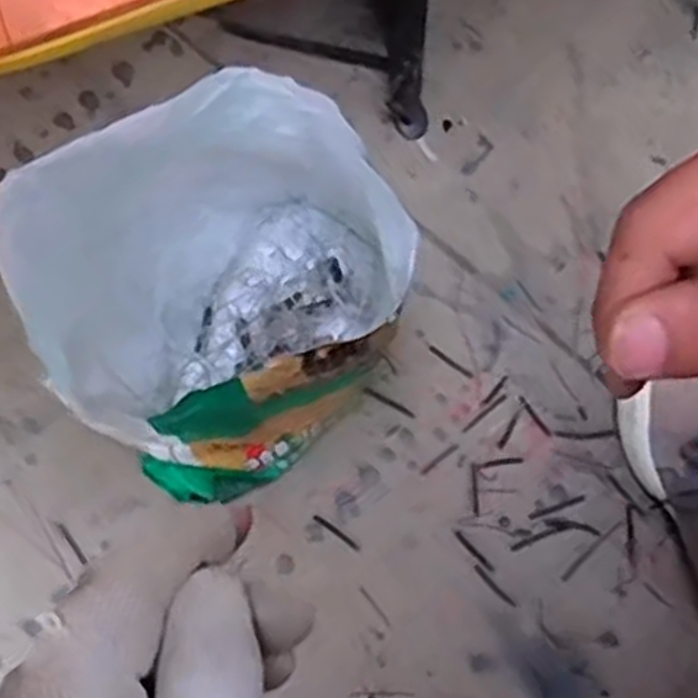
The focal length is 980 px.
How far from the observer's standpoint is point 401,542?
76.0cm

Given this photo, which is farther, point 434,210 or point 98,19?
point 434,210

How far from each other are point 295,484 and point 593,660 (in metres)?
0.27

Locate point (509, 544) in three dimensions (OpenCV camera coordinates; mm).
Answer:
(126, 153, 764)

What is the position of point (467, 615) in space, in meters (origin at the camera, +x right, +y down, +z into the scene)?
(0.091, 0.205, 0.748)

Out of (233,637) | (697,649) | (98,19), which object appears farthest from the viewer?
(697,649)

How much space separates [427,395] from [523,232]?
16.3 cm

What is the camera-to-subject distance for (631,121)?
2.800 ft

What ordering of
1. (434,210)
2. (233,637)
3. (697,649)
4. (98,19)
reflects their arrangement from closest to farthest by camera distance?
1. (233,637)
2. (98,19)
3. (697,649)
4. (434,210)

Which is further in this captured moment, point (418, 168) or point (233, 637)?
point (418, 168)

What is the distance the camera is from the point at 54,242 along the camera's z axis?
628 mm

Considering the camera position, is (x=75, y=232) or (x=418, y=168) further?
(x=418, y=168)

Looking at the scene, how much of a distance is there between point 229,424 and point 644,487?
35.2cm

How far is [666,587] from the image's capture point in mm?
756

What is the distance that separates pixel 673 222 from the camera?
0.23m

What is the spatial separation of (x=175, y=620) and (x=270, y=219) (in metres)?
0.57

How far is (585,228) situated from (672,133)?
117 mm

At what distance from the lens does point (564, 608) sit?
0.75 metres

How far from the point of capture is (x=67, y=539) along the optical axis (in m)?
0.77

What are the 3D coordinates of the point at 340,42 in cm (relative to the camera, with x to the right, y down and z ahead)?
(-0.8, -25.9, 83.1)

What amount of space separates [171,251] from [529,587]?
1.249 feet

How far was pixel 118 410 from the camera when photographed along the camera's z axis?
0.73m

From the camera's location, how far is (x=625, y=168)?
841mm
